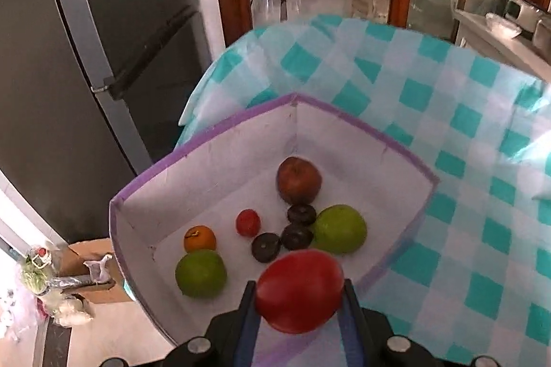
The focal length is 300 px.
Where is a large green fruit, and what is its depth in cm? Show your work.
Pixel: (340, 229)
Edge pixels: (313, 229), (367, 229)
Span in pixels = 367 - 313 = 54 px
Real span ~ 6.4 cm
Distance from the camera = focal length * real span / span in pixels = 300 * 6.4 / 54 = 35.6 cm
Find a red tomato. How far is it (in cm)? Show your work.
Pixel: (300, 287)
Edge pixels: (268, 323), (333, 257)
Span in pixels = sqrt((333 - 268)**2 + (323 - 257)**2) = 93 px
Real span ~ 3.6 cm
Distance from the camera = focal length * real span / span in pixels = 300 * 3.6 / 93 = 11.6 cm
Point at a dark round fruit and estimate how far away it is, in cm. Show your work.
Pixel: (297, 236)
Edge pixels: (283, 231), (310, 244)
Span in pixels = sqrt((310 - 283)**2 + (244 - 231)**2) = 30 px
Real span ~ 3.7 cm
Distance from the camera = focal length * real span / span in pixels = 300 * 3.7 / 30 = 37.0 cm
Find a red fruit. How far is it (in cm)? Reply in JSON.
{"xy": [247, 223], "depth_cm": 37.6}
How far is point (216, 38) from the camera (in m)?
1.063
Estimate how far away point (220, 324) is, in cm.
9.5
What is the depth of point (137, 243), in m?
0.329
